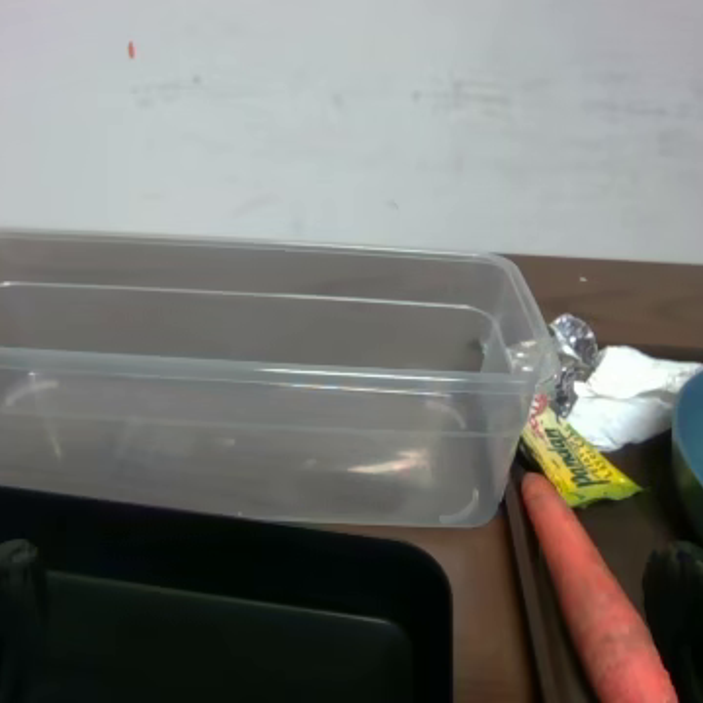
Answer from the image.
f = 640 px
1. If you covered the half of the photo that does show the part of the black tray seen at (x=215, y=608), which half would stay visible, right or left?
right
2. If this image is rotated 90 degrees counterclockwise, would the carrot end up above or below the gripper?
above
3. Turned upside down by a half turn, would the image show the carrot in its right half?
no
